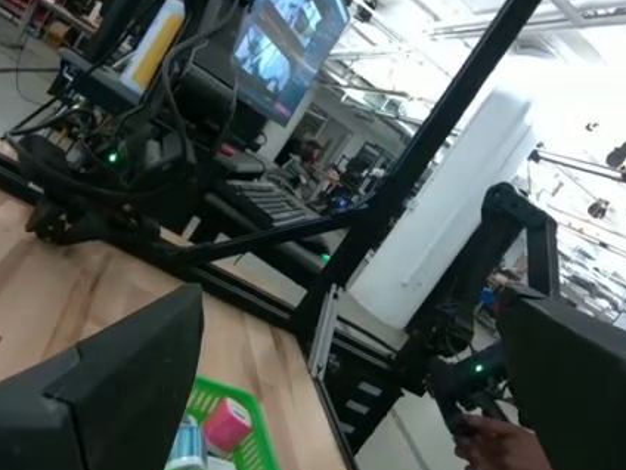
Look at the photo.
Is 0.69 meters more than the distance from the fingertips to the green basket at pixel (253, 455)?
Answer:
Yes.
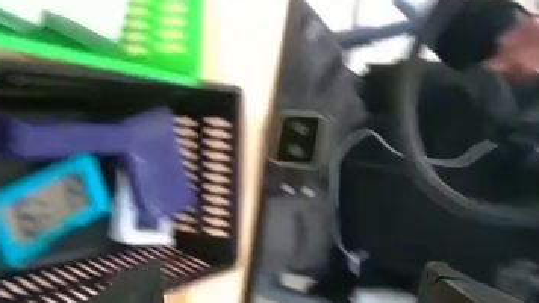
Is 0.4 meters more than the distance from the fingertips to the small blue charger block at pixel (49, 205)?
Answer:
Yes.
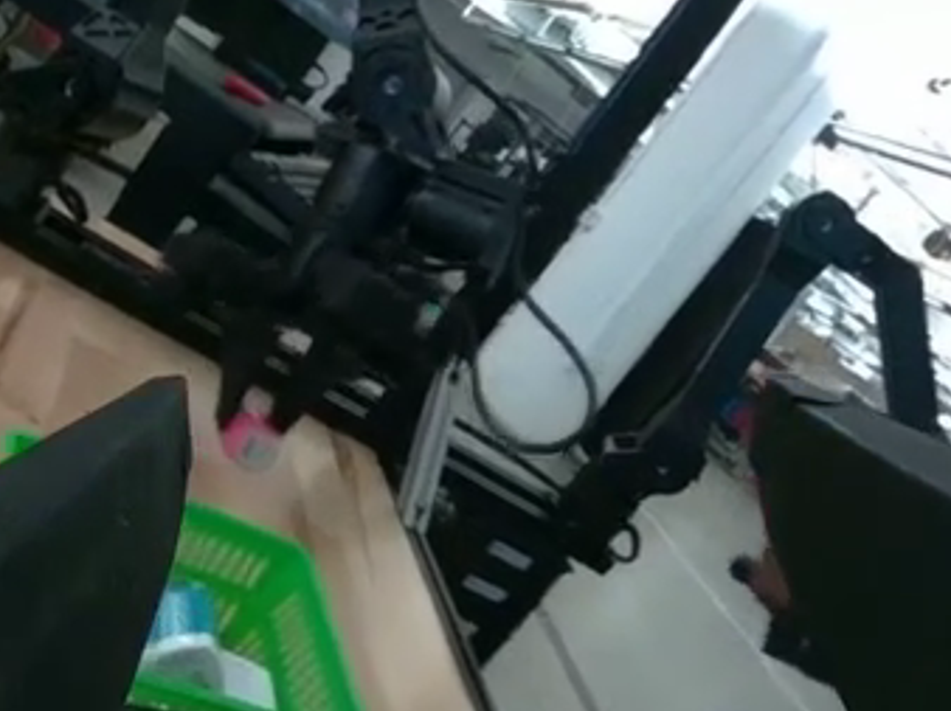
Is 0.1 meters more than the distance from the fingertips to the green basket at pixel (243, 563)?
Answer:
No.
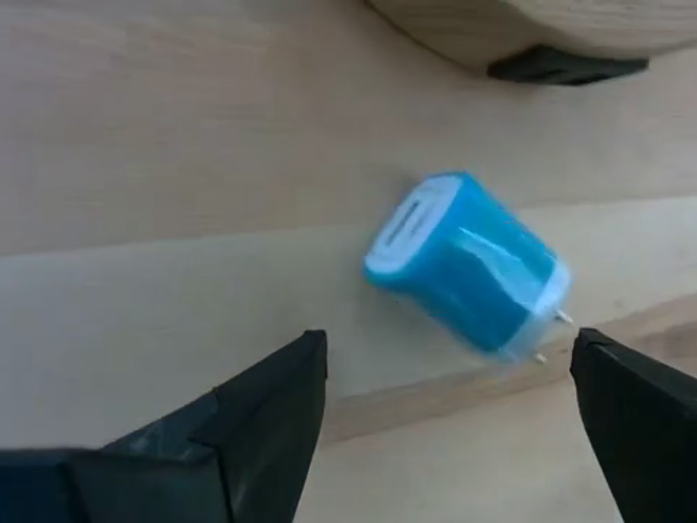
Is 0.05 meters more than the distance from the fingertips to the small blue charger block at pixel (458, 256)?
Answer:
Yes.
